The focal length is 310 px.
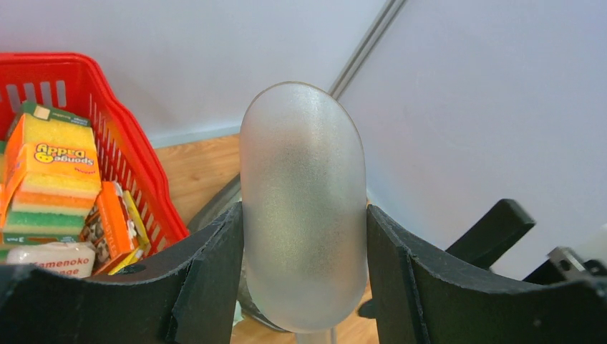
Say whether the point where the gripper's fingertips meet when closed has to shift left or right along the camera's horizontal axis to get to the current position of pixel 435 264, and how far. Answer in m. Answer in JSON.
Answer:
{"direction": "right", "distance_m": 0.036}

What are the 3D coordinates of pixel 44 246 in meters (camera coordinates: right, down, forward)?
(-0.271, 0.073, 0.312)

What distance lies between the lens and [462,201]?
70.7cm

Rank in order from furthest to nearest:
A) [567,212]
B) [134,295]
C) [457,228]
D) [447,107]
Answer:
1. [457,228]
2. [447,107]
3. [567,212]
4. [134,295]

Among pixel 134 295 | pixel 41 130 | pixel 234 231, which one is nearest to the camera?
pixel 134 295

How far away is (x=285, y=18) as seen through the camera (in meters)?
0.573

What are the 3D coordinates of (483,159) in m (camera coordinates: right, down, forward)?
(0.370, -0.033, 0.651)

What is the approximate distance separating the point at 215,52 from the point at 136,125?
249 mm

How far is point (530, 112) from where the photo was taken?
570 mm

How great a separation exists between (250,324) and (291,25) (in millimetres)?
552

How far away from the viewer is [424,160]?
2.468 feet

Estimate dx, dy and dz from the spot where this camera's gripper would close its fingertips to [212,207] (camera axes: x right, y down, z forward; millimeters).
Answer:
(-162, 38, 376)

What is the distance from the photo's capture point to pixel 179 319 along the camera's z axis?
2.93 inches

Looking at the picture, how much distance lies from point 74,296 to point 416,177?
2.611 feet

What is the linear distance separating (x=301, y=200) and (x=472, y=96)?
63.5cm

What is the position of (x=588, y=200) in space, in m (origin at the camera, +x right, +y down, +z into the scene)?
(0.493, 0.045, 0.540)

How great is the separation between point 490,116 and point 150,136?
69.4cm

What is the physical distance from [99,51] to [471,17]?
2.138 ft

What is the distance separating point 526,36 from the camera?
1.788ft

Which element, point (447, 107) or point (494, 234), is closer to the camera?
point (494, 234)

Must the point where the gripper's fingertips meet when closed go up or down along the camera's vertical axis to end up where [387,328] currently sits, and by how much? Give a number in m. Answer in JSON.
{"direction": "down", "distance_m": 0.039}

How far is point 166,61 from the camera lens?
0.512 m

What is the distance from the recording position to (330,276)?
131 millimetres

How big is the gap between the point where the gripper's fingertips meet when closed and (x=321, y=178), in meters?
0.025

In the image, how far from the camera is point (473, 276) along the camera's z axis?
0.241 feet

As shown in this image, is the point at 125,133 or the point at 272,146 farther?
the point at 125,133
